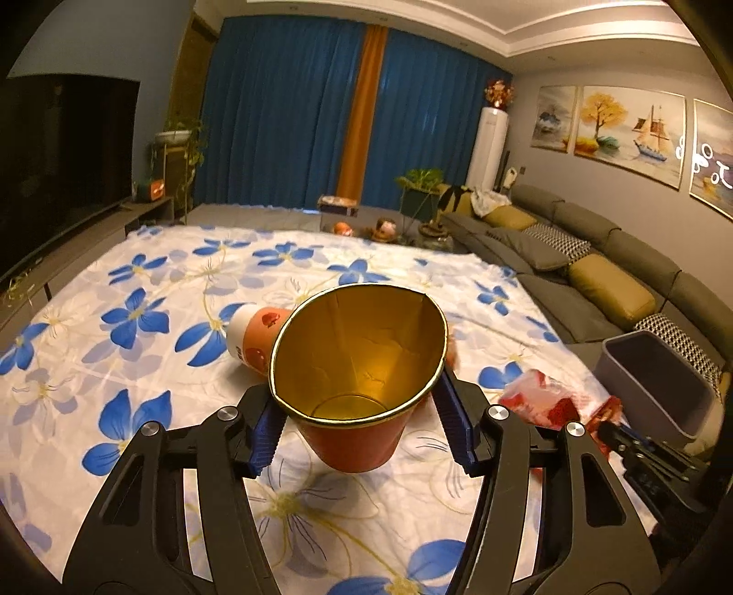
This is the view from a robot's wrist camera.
Of pixel (403, 123) and pixel (149, 197), the one in front from the camera's view is pixel (149, 197).
The depth at pixel (365, 110) is 2.61 m.
When pixel (374, 97) and pixel (229, 308) are compared by camera distance, the farther is pixel (374, 97).
Pixel (276, 142) has a depth from the camera of 2.66 m.
Measured in 3D, the distance from pixel (149, 197) to pixel (229, 308) is 1.82 m.
